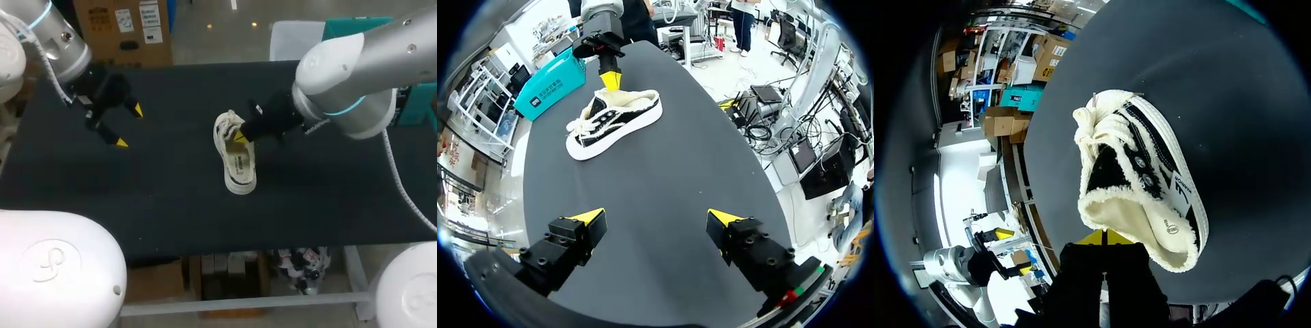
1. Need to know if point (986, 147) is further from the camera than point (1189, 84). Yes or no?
Yes
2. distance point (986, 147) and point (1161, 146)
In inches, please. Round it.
130 inches
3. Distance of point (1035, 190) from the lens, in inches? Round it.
23 inches
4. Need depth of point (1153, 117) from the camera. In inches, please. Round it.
6 inches
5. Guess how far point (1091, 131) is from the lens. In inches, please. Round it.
6 inches
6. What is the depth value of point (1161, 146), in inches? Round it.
5 inches
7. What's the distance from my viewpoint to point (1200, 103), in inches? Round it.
5 inches
